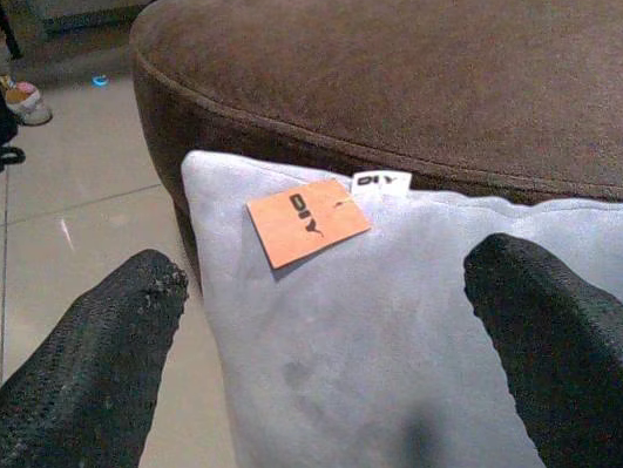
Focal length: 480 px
The spot at pixel column 217, row 68 appears at a camera distance of 13.3 inches.
For the spot at pixel column 525, row 184 versus the spot at pixel column 587, row 336, closer to the camera is the spot at pixel column 587, row 336.
In terms of distance to the camera, between the spot at pixel column 31, row 80 and the spot at pixel column 202, row 180 the larger belongs to the spot at pixel column 31, row 80.
